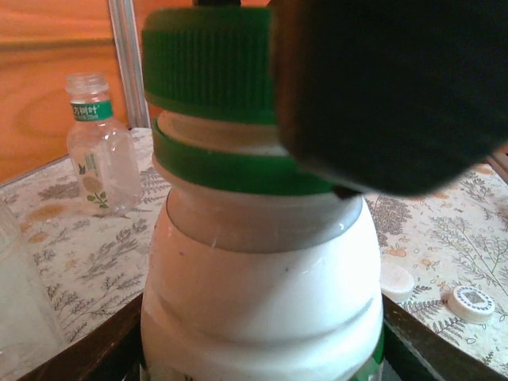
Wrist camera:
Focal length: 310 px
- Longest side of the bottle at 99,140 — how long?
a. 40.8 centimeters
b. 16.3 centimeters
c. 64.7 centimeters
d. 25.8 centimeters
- b.
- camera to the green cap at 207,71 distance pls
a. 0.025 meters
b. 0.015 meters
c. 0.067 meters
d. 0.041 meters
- d.
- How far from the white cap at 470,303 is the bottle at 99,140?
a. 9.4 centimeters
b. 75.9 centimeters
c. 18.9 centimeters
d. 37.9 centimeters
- d.
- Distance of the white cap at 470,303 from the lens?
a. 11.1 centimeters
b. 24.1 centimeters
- b.
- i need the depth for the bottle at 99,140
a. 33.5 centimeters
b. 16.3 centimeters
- a.
